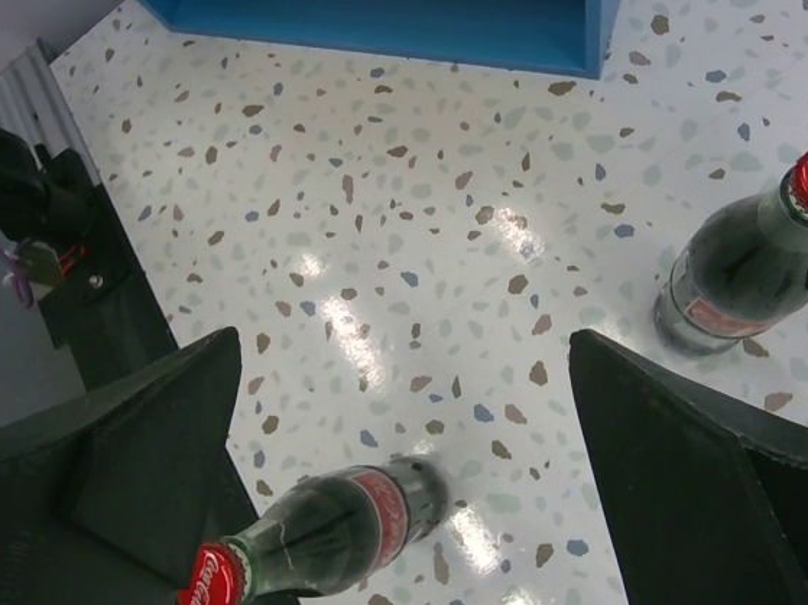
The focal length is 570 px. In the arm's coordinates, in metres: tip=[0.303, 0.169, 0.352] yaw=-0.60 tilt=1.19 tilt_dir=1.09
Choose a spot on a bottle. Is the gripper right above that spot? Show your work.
Bottle: pixel (759, 259)
Going straight down, the gripper lands at: (524, 411)
Error right in the image ≈ 0.122 m
Error up in the image ≈ 0.050 m
Image right, in the arm's axes = (cos(yaw), sin(yaw)) = (cos(-0.60), sin(-0.60)) = (0.825, -0.565)
Image up, in the arm's axes = (-sin(yaw), cos(yaw)) = (0.565, 0.825)
Move = error right × image right + error up × image up = 0.122 × (0.825, -0.565) + 0.050 × (0.565, 0.825) = (0.129, -0.028) m
Target = tip + move = (0.303, 0.169) + (0.129, -0.028) = (0.432, 0.141) m
Distance to move = √(0.129² + (-0.028)²) = 0.132 m
Lined up (within 0.02 m)? 0.132 ≥ 0.02, so no
